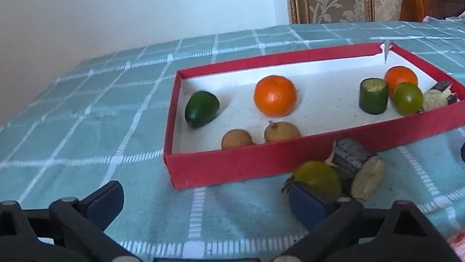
If a zoomed-in crop is centered on the green avocado and I want it on the green round fruit at 407,98 instead, which way do I slide the crop, left or right?
Answer:
right
Suppose the green avocado leans over sideways onto the green round fruit at 407,98. Which side of the green avocado should be propped, left or right, camera's view?
Answer:
right
